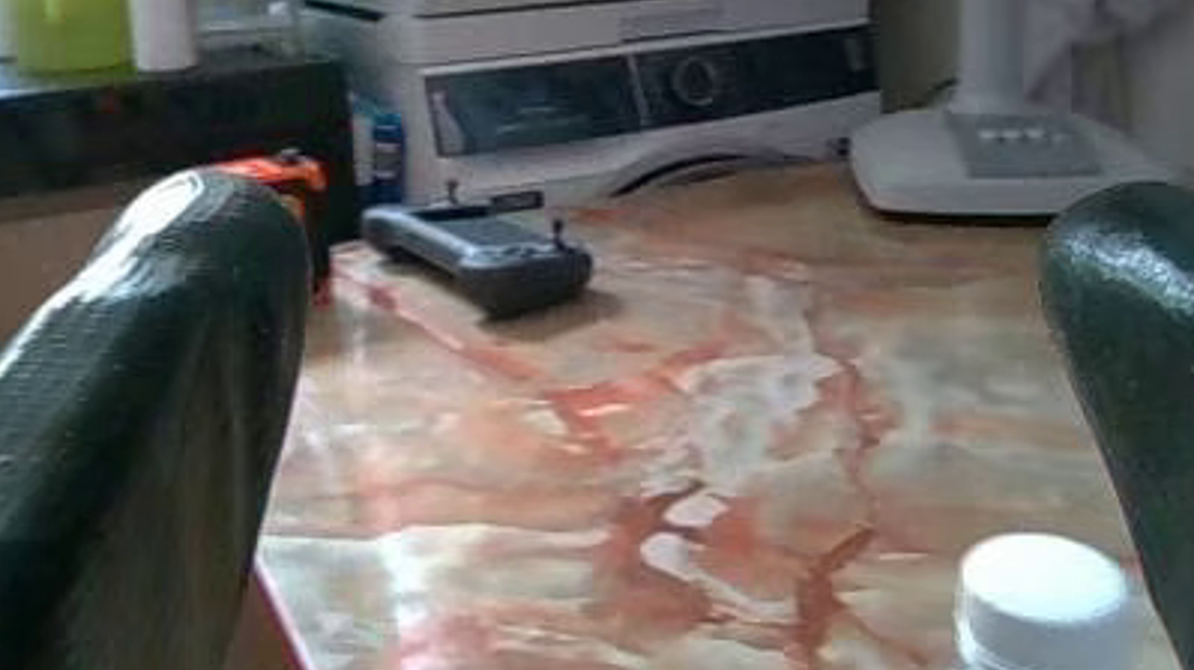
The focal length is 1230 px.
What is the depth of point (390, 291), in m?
0.815
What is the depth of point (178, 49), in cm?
118.5
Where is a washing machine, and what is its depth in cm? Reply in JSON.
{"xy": [602, 100], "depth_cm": 123.2}
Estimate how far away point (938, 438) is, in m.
0.566
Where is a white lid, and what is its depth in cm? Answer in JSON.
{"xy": [1048, 626], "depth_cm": 22.6}
